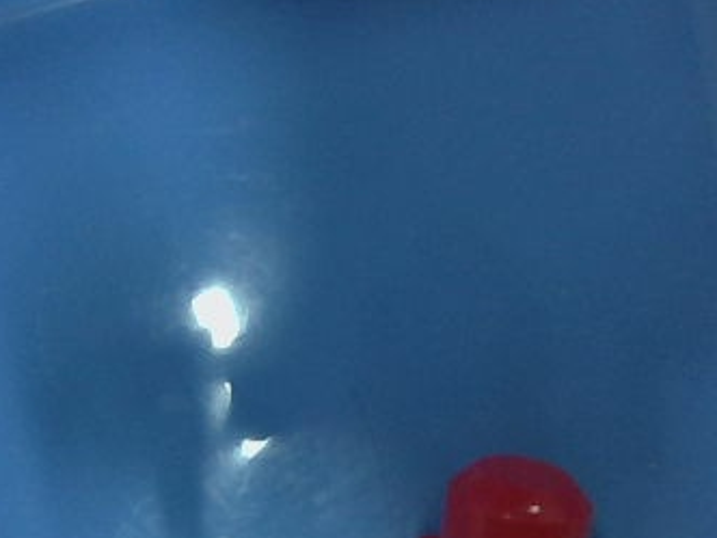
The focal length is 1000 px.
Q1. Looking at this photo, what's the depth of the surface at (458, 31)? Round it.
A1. ~7 inches.

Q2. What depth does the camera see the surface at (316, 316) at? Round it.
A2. ~8 inches.

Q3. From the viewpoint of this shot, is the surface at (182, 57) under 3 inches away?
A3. No.

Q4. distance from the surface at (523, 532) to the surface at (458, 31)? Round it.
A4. ~4 inches.

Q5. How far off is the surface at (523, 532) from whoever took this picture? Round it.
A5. ~7 inches.

